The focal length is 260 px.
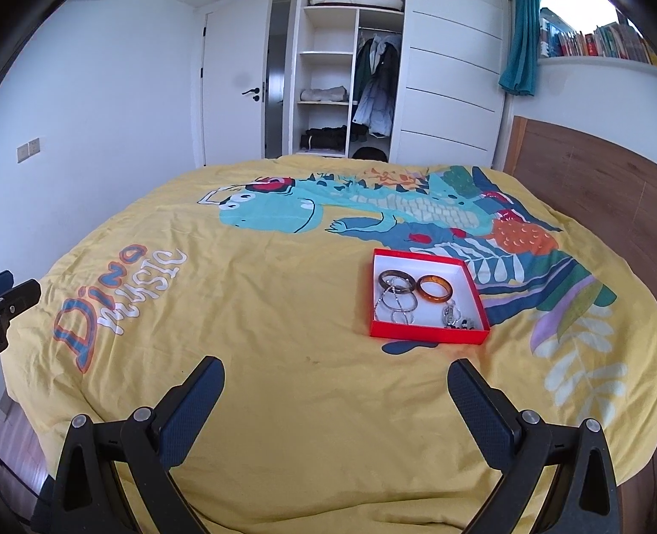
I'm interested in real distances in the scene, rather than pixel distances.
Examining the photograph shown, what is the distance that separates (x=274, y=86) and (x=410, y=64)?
1.089m

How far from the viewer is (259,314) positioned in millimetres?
435

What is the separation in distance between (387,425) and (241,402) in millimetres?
189

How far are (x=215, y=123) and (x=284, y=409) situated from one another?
248.2cm

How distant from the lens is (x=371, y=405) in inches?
11.85

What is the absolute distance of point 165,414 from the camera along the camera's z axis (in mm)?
62

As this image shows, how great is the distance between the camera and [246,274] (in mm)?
520

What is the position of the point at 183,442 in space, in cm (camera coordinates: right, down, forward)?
(-4.9, 5.7, 6.3)

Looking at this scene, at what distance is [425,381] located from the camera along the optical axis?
1.078ft

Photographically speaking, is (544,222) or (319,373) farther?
(544,222)

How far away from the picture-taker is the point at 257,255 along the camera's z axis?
0.573 meters

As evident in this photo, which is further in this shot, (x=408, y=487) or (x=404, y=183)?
(x=404, y=183)

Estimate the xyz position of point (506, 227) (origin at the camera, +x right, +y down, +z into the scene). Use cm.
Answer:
(56.8, -13.5, 69.6)

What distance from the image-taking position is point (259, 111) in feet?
5.663

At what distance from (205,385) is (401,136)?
69.30 inches

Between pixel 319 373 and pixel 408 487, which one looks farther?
pixel 319 373

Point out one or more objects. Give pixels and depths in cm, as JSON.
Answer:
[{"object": "yellow bed cover", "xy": [287, 334], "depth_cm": 40.1}]

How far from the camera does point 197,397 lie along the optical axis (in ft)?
0.260
